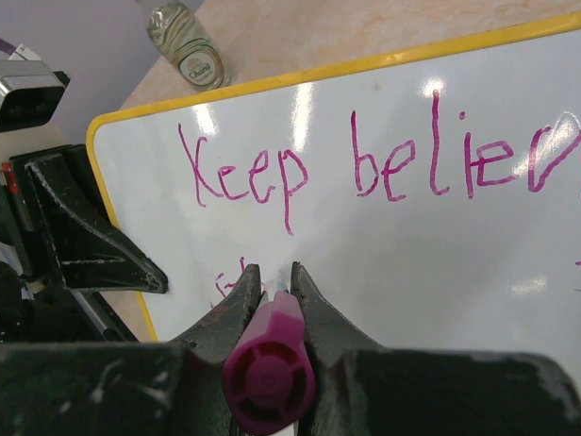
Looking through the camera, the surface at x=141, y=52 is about 0.69 metres away.
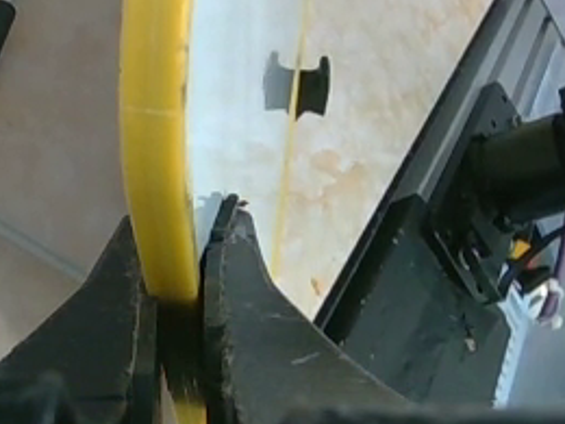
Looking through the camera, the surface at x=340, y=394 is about 0.08 metres away.
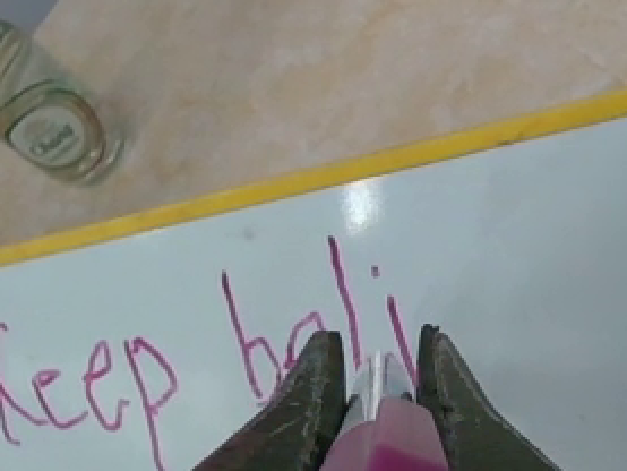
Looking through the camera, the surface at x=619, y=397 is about 0.20 metres away.
